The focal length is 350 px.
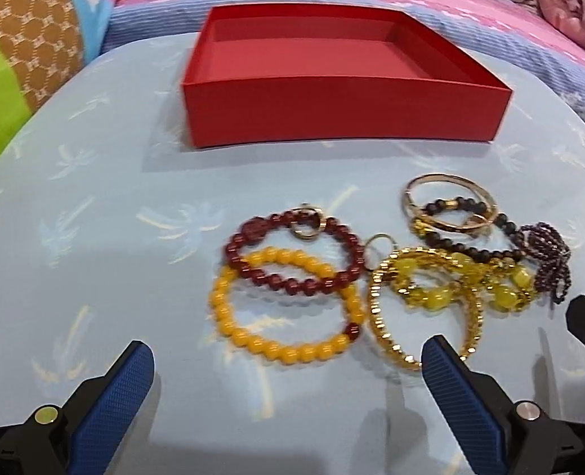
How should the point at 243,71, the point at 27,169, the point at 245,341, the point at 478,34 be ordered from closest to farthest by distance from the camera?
the point at 245,341
the point at 27,169
the point at 243,71
the point at 478,34

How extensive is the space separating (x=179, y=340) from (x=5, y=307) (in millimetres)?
110

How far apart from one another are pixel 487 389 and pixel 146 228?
17.5 centimetres

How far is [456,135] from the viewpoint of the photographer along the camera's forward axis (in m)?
0.236

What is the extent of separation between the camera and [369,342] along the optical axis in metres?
0.143

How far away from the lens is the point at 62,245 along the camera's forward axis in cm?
16.9

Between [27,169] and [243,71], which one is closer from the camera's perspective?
[27,169]

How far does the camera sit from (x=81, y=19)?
330 mm

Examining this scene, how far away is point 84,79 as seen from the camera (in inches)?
12.70

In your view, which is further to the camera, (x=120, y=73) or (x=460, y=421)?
(x=120, y=73)

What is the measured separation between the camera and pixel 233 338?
140 mm

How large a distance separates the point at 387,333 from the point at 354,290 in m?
0.027

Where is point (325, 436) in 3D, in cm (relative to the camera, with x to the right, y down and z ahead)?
(1.3, 7.6, 11.7)

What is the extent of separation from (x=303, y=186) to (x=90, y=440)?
0.170 meters

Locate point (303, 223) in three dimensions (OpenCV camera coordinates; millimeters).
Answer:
(6, -8, 185)

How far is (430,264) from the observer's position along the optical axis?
166 mm

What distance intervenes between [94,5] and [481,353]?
586 mm

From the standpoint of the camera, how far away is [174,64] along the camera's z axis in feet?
1.083

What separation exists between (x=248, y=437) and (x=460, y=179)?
197 mm

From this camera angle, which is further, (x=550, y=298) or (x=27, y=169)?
(x=27, y=169)

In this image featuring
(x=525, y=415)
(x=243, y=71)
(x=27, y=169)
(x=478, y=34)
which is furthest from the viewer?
(x=478, y=34)

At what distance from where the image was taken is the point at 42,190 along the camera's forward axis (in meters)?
0.199

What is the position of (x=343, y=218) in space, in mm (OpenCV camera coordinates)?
(28, -11, 188)
